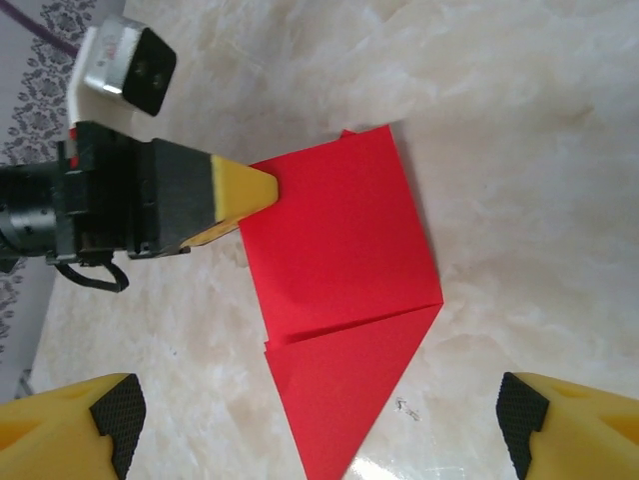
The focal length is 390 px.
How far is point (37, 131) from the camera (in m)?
0.66
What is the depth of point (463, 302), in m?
0.18
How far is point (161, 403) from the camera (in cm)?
34.9
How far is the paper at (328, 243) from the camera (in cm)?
21.1
